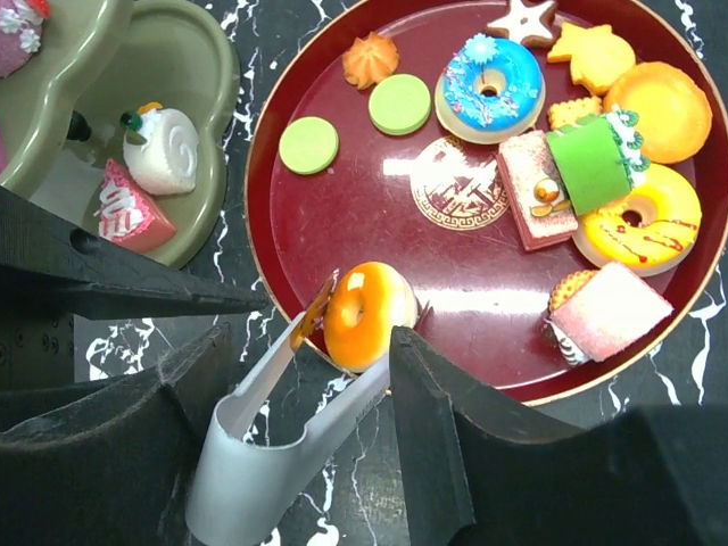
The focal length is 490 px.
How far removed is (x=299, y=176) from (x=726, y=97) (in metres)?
0.284

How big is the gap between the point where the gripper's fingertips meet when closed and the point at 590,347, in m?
0.177

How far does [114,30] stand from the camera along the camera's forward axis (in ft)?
0.857

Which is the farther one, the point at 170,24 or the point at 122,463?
the point at 170,24

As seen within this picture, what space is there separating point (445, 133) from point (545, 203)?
97mm

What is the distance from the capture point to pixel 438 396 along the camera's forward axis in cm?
8.9

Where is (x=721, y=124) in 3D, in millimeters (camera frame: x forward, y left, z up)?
(299, -208, 86)

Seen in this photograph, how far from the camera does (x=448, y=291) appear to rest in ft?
1.087

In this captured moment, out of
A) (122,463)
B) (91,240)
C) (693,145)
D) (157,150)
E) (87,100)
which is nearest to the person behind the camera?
(122,463)

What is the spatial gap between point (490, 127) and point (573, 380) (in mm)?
162

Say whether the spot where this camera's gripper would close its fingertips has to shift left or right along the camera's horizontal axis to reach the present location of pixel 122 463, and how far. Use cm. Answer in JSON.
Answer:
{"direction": "left", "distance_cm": 1.7}

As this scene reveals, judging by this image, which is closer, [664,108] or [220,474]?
[220,474]

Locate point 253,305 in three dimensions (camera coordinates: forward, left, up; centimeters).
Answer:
(19.7, 4.5, -1.3)

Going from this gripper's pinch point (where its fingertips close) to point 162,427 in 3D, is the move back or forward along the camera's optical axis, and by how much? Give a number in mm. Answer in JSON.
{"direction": "back", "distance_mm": 64}

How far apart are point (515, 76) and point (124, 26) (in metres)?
0.236

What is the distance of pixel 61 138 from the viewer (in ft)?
0.851

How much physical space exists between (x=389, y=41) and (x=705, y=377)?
0.303 metres

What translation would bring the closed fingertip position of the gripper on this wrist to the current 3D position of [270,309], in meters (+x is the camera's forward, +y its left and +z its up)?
(0.206, 0.051, -0.008)

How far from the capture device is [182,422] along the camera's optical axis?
96mm

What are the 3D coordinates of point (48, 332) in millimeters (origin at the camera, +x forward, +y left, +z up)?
(165, 111, -21)

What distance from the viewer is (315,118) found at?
1.198 feet

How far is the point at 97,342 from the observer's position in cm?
37.3

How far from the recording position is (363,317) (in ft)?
0.964

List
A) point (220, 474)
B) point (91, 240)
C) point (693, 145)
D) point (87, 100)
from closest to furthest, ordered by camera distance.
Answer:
point (220, 474), point (91, 240), point (693, 145), point (87, 100)

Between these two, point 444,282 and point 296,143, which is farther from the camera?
point 296,143

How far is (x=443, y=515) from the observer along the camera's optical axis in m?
0.077

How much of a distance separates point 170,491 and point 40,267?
0.257 ft
